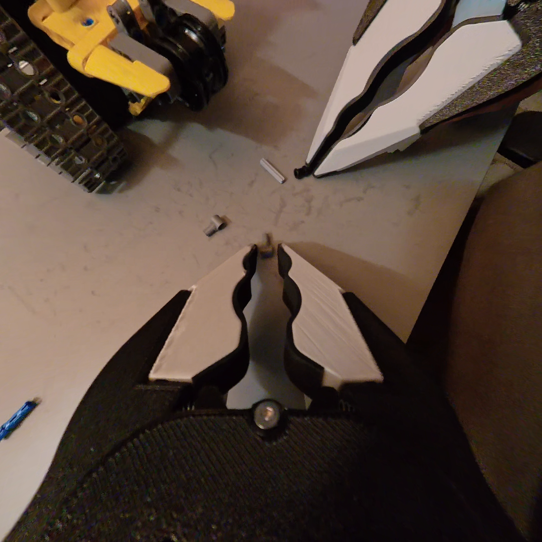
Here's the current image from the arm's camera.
Query: What is the depth value of the grey table seen at (88, 264)?
Result: 15.2 cm.
Query: Depth of the blue pin seen at (17, 416) from the viewer?
Result: 12.7 cm.
Query: Find the real distance, not the image one, between the small grey pin seen at (266, 249) and the black pin seen at (300, 172).
Result: 6.3 cm.
Query: Judge whether the small grey pin seen at (266, 249) lies more than 40 cm away from the camera. (Y/N)
Result: N.
Query: The surface at (325, 434) and the short grey axle seen at (272, 170): which one is nearer to the camera?
Result: The surface at (325, 434).
Query: what is distance of the black pin seen at (300, 172) to the camera
Result: 16.4 cm.
